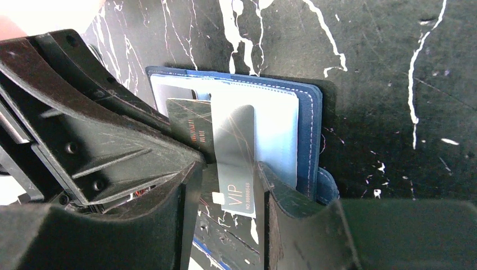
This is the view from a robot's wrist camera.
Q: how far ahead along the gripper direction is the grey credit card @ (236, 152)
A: Something like 0.008 meters.
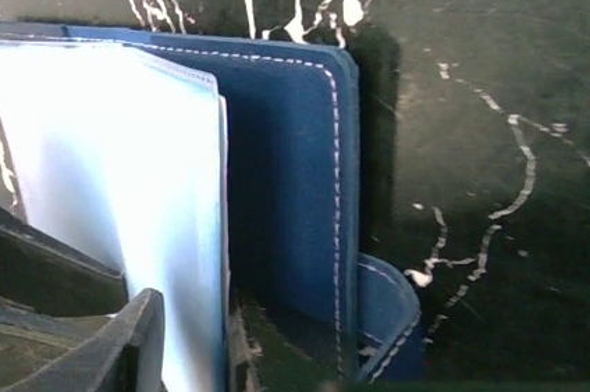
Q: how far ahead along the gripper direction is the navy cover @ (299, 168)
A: Something like 0.010 meters.
